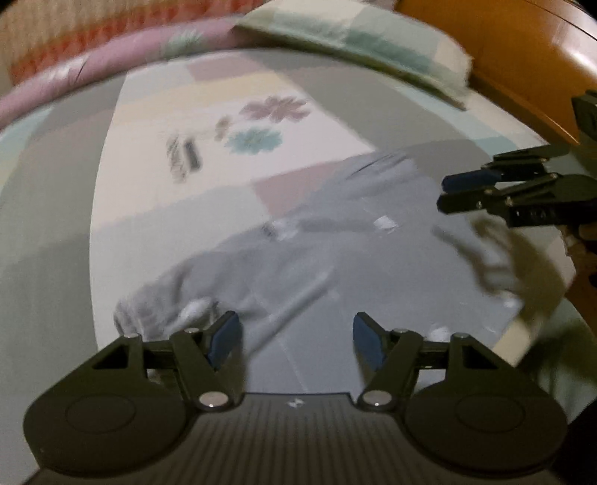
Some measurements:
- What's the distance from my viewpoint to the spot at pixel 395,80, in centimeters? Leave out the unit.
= 57.8
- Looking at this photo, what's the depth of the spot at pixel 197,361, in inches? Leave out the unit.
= 3.0
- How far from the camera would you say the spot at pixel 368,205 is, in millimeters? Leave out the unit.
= 251
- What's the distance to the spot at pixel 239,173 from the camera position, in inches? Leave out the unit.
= 11.2
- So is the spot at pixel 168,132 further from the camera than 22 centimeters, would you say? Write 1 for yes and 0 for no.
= 1
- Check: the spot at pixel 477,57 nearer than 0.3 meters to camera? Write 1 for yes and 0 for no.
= 0
